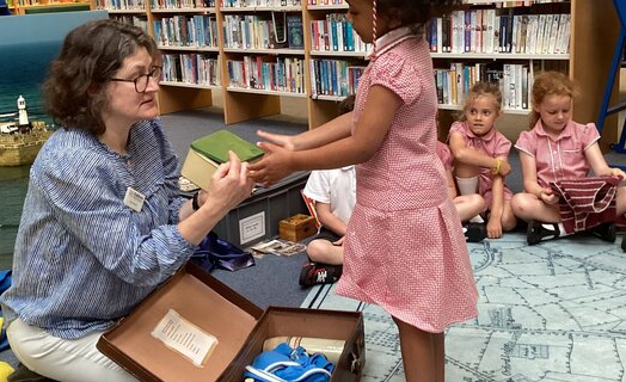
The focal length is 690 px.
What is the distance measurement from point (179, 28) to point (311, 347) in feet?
17.2

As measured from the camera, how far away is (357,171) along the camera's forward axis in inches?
69.8

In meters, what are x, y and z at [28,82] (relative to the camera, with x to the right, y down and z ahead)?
(-1.32, -0.50, 3.15)

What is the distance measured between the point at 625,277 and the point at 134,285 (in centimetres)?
198

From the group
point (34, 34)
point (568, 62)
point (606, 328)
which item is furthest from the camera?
point (568, 62)

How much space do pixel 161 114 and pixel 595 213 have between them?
509cm

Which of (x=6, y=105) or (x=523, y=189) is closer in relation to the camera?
(x=6, y=105)

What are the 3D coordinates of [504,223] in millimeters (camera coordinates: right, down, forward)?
(943, 161, 3424)

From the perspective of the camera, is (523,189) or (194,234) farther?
(523,189)

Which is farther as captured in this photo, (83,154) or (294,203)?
(294,203)

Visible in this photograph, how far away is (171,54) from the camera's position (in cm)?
707

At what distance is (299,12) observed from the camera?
5677mm

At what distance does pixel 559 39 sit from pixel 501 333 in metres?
2.40

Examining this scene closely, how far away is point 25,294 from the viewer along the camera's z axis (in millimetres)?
2045

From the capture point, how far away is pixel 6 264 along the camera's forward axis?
316 centimetres

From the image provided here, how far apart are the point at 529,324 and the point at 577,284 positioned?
1.43 ft

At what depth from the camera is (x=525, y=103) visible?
14.6 ft

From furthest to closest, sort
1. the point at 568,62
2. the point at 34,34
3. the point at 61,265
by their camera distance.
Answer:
the point at 568,62 → the point at 34,34 → the point at 61,265

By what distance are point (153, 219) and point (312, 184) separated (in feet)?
3.94

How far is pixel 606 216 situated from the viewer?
3198mm

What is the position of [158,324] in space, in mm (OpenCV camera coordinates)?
(-459, 395, 2050)

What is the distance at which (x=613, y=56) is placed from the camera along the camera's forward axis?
4370mm

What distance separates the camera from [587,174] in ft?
11.5
